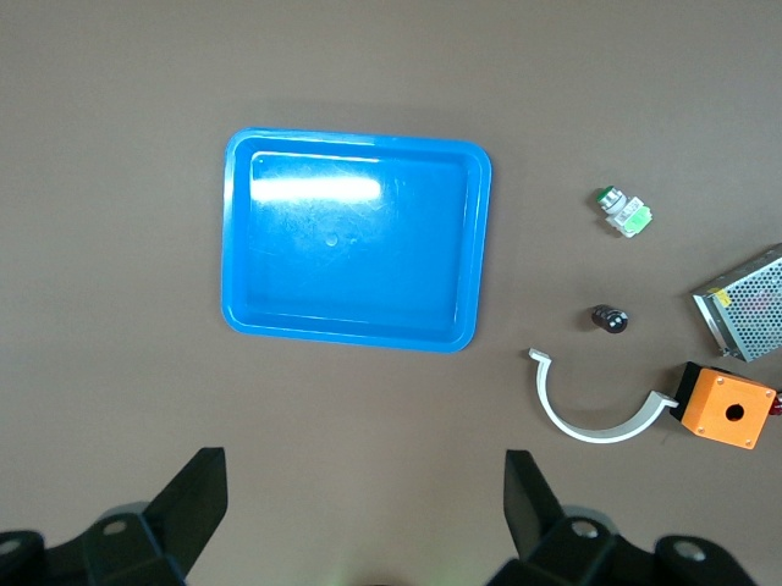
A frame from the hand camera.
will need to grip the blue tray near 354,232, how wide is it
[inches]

13.0 inches

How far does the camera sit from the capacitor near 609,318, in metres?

0.576 metres

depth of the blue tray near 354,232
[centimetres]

62.3 centimetres

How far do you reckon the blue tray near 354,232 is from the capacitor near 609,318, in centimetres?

33.6 centimetres

